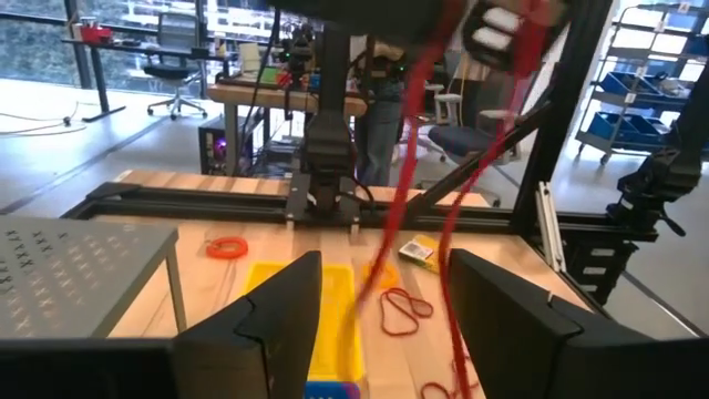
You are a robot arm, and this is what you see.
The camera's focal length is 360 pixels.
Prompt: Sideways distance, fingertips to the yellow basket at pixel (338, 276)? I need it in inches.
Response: 1.3 inches to the left.

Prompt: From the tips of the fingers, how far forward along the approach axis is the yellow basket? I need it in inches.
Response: About 10.4 inches.

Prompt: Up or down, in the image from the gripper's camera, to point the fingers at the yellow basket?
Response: Down.

